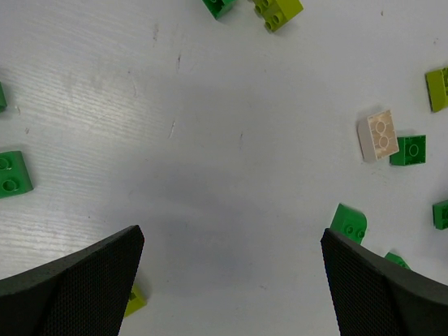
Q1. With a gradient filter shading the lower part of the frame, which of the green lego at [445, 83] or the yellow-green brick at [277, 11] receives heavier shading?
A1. The green lego.

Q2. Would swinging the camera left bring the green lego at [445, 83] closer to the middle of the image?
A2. No.

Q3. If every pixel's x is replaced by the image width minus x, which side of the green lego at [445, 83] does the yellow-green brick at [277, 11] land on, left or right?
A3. Right.

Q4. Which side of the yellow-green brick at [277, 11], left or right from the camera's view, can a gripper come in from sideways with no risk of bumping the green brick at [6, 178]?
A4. Right.

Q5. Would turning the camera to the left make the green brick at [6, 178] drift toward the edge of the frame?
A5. No.

